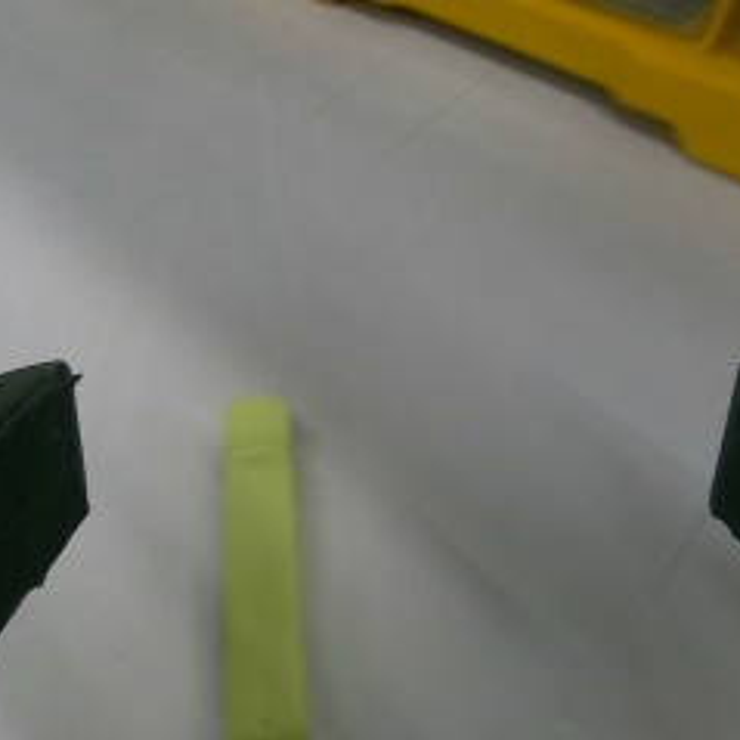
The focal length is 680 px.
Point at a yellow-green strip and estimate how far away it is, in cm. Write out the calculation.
Location: (267, 617)
Edge pixels: (227, 571), (298, 571)
Apparent size = 298 − 227 = 71 px
True size ≈ 1.3 cm
Distance from the camera = focal length × true size ÷ apparent size = 680 × 1.3 ÷ 71 = 12.5 cm
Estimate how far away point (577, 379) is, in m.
0.155
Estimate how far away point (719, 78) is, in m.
0.179
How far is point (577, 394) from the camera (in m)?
0.153
